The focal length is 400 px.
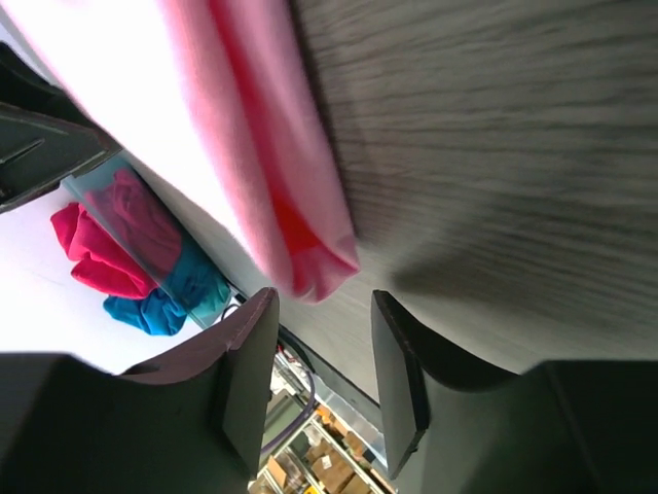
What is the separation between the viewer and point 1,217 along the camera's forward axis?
63.6 centimetres

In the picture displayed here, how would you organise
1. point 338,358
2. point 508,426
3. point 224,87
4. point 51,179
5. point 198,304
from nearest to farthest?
point 508,426 → point 224,87 → point 51,179 → point 338,358 → point 198,304

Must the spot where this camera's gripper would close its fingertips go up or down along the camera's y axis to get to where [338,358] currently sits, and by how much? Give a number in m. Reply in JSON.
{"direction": "down", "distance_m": 0.087}

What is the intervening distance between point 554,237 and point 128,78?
0.147 metres

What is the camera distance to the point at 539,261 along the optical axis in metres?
0.081

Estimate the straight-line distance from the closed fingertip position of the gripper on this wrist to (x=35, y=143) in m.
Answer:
0.207

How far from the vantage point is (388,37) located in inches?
2.76

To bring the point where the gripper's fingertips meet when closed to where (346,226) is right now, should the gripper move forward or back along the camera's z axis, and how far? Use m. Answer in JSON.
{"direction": "back", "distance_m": 0.019}

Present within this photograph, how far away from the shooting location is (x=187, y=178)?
0.179 m

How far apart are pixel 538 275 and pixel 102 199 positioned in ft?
1.828

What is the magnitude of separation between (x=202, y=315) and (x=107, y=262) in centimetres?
16.7

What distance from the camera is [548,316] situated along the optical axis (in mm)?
92

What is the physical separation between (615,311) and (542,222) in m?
0.022

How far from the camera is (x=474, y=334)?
0.416 feet

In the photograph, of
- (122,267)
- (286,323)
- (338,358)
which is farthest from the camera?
(122,267)

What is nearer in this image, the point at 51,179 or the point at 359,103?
the point at 359,103

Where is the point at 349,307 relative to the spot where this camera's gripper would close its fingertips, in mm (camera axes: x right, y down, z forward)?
(13, 15, 67)

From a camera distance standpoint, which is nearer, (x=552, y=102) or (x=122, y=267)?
(x=552, y=102)

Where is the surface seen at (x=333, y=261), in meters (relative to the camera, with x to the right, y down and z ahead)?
(0.001, 0.005, 0.137)

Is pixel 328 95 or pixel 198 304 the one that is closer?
pixel 328 95

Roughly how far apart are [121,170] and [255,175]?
20.54 inches

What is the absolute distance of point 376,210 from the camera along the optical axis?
0.387 feet

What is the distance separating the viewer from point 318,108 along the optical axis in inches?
4.06

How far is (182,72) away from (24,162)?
214 mm

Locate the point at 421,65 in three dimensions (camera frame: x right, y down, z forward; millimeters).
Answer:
(16, -31, 69)

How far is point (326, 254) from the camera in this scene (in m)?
0.134

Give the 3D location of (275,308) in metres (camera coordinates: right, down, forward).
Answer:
(-0.019, 0.021, 0.140)
